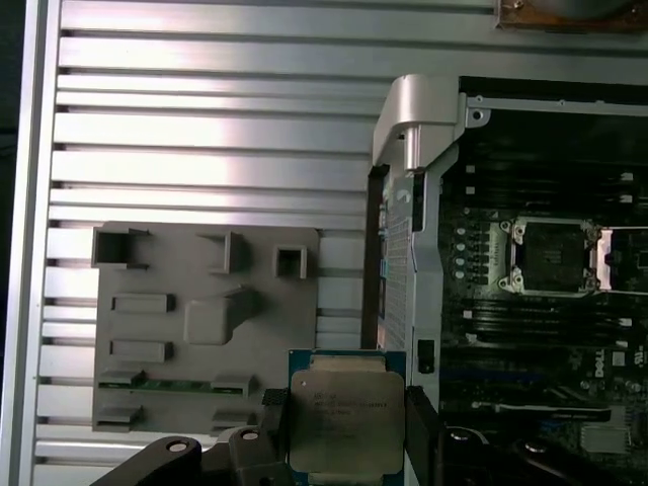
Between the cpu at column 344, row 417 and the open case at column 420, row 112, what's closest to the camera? the cpu
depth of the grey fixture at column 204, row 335 ~25.9 centimeters
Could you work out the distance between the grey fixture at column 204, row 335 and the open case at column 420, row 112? ~19.3 centimeters
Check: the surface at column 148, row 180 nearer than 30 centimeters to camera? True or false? false
